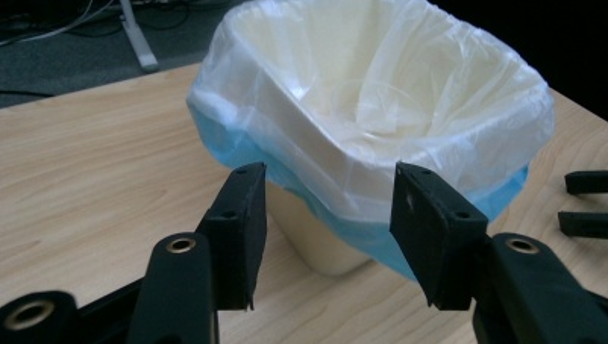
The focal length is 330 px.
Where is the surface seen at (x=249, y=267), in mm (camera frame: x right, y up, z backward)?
(-13, -23, -79)

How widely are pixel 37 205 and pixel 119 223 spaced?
2.81 inches

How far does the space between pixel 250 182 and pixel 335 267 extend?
174 mm

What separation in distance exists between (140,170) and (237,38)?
17.3cm

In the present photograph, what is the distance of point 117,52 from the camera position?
147.4 centimetres

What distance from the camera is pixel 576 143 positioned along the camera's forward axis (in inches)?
15.77

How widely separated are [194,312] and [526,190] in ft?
1.254

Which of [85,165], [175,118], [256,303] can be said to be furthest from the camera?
[175,118]

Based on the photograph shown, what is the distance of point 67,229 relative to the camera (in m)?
0.256

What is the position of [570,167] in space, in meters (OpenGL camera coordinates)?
(0.299, 0.005, -0.373)

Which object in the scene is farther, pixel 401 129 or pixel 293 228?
pixel 401 129

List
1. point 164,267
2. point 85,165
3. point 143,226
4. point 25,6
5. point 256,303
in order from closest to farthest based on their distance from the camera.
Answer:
point 164,267
point 256,303
point 143,226
point 85,165
point 25,6

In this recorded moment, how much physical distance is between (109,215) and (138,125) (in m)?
0.109

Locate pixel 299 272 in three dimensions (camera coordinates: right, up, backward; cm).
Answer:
(-0.4, -7.8, -25.8)

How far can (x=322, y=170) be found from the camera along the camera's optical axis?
0.525 ft

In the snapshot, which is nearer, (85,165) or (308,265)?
(308,265)

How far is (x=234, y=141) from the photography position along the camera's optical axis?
17.7 cm

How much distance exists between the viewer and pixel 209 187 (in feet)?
0.978

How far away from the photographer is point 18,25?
4.914 ft

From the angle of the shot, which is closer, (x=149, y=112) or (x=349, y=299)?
(x=349, y=299)

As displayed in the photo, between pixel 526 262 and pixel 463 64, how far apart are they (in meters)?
0.210

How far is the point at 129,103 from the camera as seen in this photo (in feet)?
1.162

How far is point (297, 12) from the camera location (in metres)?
0.234
